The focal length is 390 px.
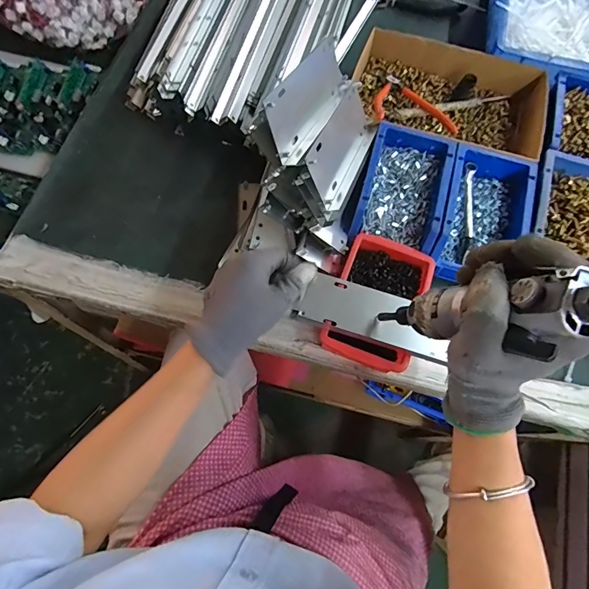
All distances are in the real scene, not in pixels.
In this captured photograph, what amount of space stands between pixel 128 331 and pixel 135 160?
0.431 meters

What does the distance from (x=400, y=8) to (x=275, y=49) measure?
279mm

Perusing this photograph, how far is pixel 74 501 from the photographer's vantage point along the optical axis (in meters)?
0.319

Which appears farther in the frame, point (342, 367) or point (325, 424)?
point (325, 424)

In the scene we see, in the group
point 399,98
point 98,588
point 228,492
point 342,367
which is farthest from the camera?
point 399,98

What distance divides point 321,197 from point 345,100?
141mm

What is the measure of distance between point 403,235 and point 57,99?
58.0 cm

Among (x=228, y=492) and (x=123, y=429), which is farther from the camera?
(x=228, y=492)

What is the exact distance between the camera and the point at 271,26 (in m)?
0.580

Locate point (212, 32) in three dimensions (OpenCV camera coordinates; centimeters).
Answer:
(-11.0, -35.0, 52.6)

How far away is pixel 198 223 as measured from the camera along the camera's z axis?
1.715ft

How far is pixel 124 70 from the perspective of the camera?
60.1 centimetres

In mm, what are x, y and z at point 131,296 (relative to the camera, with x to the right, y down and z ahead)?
(-199, 2, 480)

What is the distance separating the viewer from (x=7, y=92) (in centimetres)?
63.6

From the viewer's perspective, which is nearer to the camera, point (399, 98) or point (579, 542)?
point (579, 542)

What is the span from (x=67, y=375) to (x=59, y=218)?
859 millimetres

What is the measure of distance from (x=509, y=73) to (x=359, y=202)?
1.116ft

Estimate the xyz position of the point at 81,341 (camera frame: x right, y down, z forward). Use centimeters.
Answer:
(-66.0, 14.5, 121.7)

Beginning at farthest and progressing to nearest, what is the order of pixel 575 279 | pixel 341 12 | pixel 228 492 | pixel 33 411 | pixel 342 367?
pixel 33 411, pixel 341 12, pixel 228 492, pixel 342 367, pixel 575 279

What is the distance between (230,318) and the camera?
0.356 m

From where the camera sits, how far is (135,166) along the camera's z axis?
1.801 feet

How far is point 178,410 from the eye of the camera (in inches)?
13.80

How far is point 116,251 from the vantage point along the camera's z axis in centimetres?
50.7
